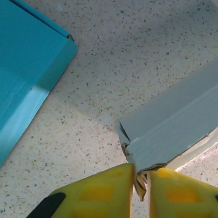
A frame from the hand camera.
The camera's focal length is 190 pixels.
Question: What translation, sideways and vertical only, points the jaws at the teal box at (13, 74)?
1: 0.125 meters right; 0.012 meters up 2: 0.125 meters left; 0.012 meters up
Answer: 2

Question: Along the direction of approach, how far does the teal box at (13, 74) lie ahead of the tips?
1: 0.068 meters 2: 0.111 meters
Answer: 2

